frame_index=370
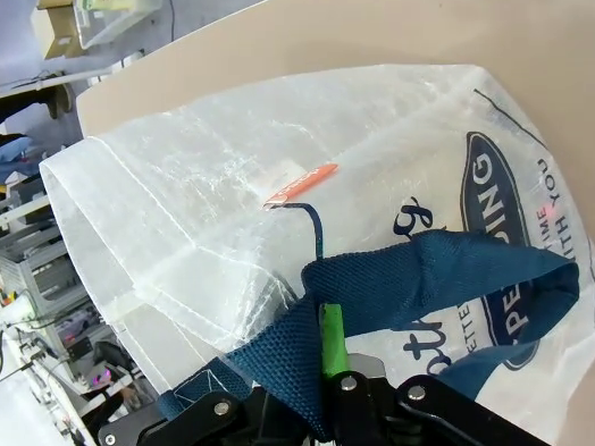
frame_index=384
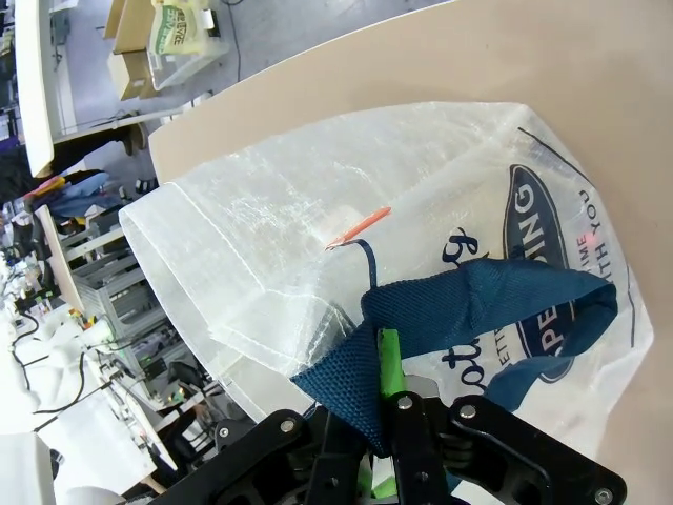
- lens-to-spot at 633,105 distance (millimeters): 217
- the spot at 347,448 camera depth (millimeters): 86
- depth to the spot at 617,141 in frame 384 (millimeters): 237
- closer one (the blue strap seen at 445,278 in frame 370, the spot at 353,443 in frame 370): spot at 353,443 in frame 370
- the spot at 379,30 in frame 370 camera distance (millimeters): 331
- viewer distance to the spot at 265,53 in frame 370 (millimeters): 404
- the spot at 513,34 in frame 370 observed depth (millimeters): 269
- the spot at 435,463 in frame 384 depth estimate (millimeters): 75
